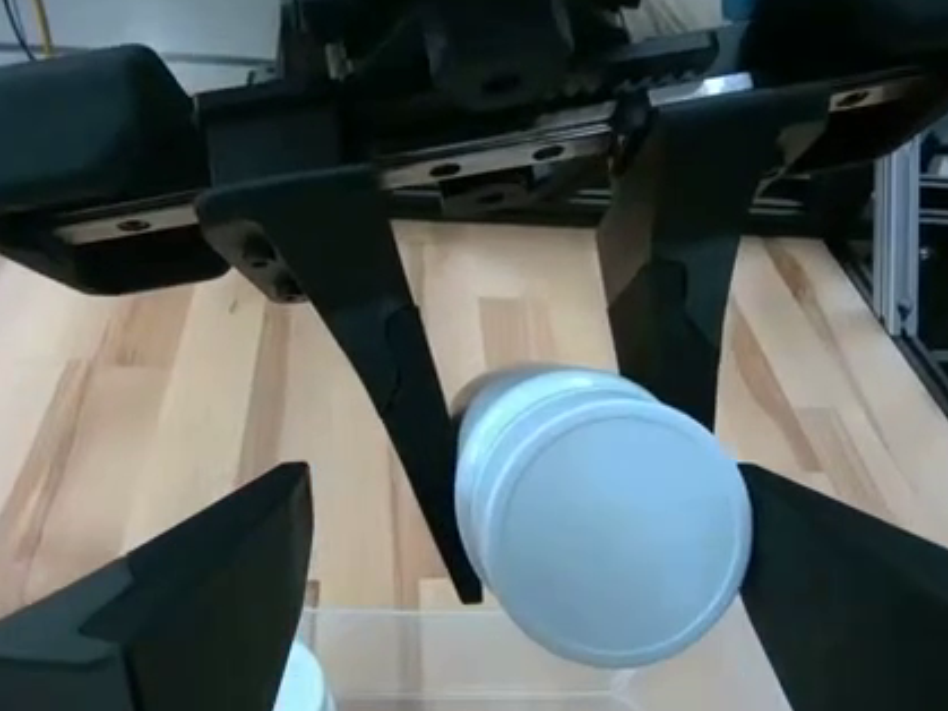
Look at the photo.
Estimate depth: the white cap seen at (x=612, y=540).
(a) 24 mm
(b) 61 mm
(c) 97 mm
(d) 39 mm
c
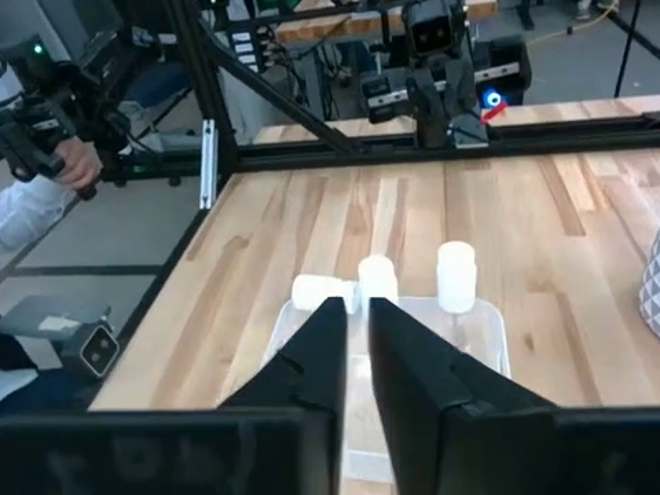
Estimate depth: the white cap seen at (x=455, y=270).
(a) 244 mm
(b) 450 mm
b
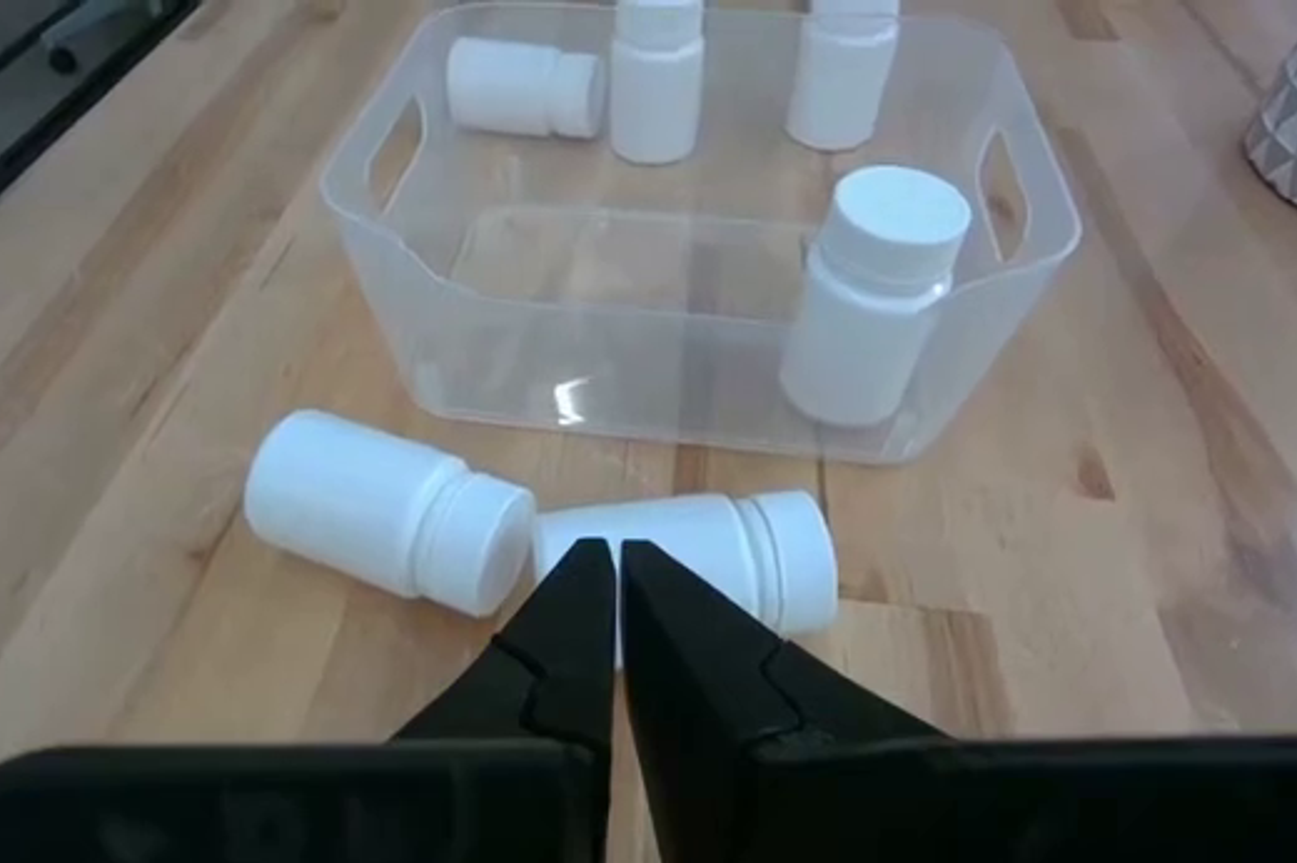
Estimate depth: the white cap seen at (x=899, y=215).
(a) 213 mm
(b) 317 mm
a
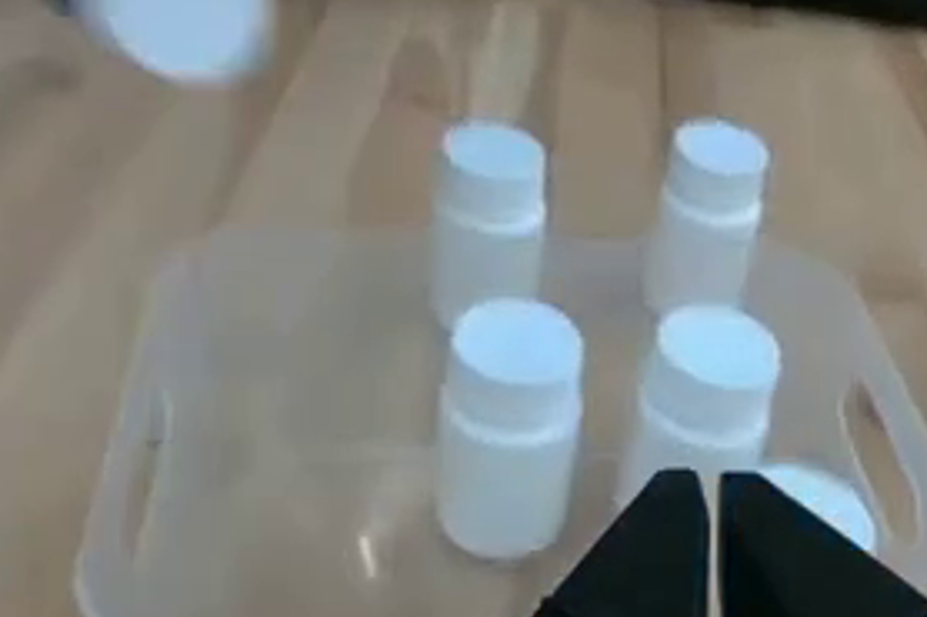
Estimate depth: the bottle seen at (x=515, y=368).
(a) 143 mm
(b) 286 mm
b
